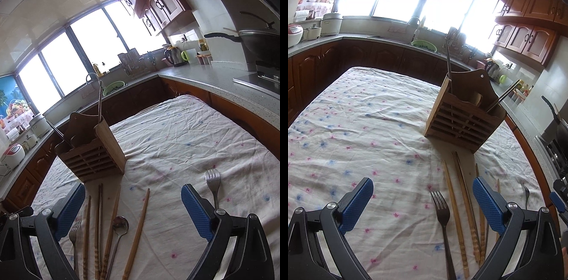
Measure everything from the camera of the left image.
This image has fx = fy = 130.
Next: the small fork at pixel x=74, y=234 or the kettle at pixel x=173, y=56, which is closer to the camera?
The small fork is nearer the lens.
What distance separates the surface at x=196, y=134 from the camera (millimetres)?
That's 329 millimetres.
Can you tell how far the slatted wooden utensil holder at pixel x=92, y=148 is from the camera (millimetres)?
I'd say 284 millimetres.
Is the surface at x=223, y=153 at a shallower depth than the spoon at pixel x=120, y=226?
no
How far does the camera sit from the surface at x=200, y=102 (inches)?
18.4 inches or so.
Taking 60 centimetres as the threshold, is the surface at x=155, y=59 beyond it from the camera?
yes
